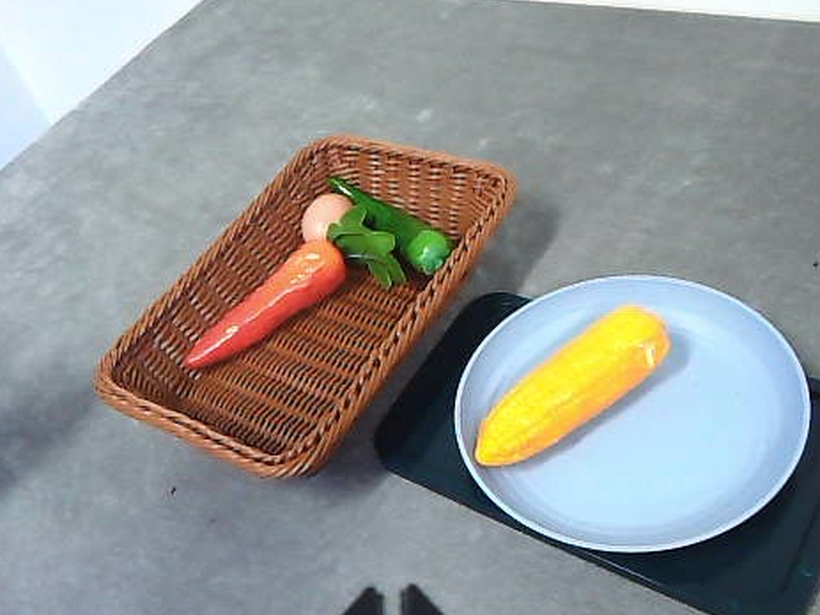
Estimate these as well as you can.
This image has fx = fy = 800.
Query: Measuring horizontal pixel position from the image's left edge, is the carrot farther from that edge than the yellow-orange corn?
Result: no
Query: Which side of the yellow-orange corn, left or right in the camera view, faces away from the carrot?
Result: right
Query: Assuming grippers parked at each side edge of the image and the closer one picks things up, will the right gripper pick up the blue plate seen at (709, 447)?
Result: yes
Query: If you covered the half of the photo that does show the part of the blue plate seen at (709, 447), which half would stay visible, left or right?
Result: left
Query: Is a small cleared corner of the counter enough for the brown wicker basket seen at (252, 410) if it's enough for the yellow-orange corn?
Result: no
